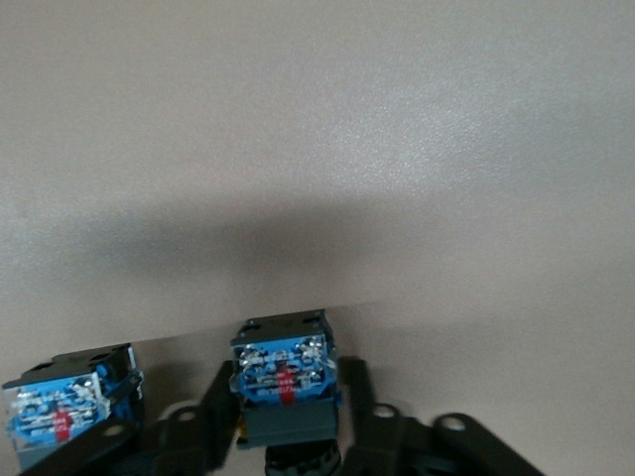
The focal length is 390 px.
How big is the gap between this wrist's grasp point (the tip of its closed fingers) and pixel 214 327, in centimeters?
4.0

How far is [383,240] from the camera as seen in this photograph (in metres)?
0.15

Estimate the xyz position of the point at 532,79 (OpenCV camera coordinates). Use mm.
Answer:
(79, -60, 142)

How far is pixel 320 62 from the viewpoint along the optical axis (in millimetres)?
143

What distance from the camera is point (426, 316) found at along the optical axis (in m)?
0.15

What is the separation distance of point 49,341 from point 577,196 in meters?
0.22

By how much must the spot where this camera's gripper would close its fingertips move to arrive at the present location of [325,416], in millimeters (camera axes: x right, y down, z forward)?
(13, 2, -31)

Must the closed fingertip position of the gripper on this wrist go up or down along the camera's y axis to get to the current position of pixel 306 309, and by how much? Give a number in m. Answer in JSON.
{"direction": "up", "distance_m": 0.031}

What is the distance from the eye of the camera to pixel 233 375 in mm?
134

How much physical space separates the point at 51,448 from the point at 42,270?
0.07m

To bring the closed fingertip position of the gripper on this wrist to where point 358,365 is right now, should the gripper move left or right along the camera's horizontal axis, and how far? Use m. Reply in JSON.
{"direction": "right", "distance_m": 0.026}

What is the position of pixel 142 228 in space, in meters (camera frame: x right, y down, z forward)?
(-0.071, -0.004, 0.153)

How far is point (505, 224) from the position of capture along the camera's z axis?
0.15 m

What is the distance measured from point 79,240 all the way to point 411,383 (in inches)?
5.82

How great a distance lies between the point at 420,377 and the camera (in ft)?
0.52

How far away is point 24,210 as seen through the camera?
15.4cm

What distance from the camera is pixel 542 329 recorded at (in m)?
0.15

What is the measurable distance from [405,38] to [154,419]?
7.32 inches

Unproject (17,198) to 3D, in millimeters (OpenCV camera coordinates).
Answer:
(-122, -16, 153)

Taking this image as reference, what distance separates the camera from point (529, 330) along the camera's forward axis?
0.15m

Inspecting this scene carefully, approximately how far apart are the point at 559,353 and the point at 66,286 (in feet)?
0.67

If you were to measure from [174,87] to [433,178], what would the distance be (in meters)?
0.10
